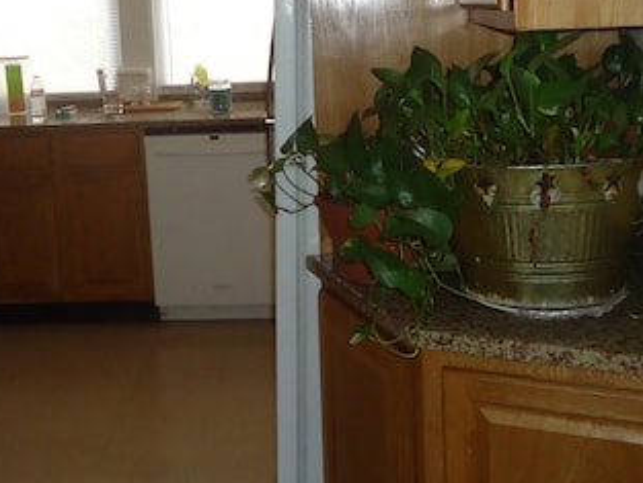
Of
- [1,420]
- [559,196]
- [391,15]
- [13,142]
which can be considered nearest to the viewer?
[559,196]

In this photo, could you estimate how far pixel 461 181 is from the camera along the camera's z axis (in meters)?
1.41

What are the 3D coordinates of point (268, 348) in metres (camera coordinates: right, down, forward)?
(-0.22, 0.43, 3.79)

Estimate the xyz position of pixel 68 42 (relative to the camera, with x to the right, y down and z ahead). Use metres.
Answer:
(-1.23, -0.97, 4.36)

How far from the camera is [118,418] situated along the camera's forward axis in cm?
321

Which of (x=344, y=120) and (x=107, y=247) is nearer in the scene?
(x=344, y=120)

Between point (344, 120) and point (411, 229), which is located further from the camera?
point (344, 120)

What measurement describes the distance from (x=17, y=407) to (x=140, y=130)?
124 centimetres

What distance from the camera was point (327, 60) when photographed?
6.09ft

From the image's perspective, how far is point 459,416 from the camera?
147cm

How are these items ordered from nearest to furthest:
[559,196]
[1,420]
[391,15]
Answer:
[559,196] < [391,15] < [1,420]

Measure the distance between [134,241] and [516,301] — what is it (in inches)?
109

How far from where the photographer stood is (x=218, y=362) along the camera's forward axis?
3658 mm

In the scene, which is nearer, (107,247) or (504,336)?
(504,336)

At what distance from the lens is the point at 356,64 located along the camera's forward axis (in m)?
1.86

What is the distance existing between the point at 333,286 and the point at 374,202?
371 millimetres

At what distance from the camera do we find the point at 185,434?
307 cm

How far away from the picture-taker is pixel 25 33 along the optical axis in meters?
4.36

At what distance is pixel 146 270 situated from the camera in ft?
13.3

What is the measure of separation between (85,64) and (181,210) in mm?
1013

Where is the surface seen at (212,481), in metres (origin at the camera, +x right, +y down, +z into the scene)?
(-0.32, 0.70, 2.78)

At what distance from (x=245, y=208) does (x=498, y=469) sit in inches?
103

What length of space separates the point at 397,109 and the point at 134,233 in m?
2.67
